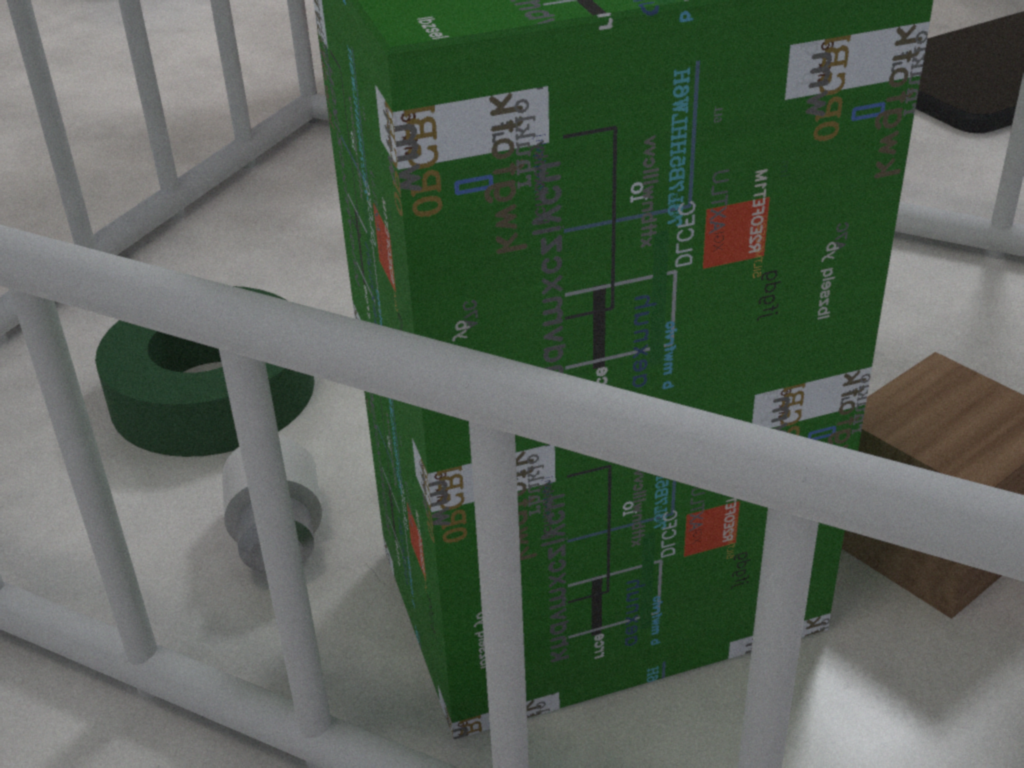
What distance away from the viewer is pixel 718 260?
0.738ft

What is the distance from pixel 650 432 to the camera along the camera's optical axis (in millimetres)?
174

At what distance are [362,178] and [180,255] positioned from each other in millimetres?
242

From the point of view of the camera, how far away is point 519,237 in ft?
0.684

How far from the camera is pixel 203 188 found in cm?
48.0

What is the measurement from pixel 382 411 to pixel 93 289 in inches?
3.02

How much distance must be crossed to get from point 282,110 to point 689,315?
0.335 metres

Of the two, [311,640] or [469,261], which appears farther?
[311,640]

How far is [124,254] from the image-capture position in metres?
0.455

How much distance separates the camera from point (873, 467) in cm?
16.4

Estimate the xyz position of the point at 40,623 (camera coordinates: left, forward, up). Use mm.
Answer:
(111, 295, -56)

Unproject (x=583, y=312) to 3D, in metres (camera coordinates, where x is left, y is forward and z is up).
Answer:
(-0.013, 0.222, 0.013)

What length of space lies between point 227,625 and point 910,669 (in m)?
0.163

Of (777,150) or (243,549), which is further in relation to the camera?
(243,549)

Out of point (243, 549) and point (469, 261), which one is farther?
point (243, 549)

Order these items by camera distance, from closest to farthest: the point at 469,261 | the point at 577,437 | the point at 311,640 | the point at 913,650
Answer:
the point at 577,437 → the point at 469,261 → the point at 311,640 → the point at 913,650

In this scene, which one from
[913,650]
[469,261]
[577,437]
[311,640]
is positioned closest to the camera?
[577,437]

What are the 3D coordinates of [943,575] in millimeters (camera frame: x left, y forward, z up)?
(-102, 297, -45)

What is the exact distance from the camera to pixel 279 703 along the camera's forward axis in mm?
272

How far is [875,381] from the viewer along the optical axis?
1.241ft

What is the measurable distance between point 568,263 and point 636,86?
3.2 cm

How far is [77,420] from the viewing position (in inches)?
9.58

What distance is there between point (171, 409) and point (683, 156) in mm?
192
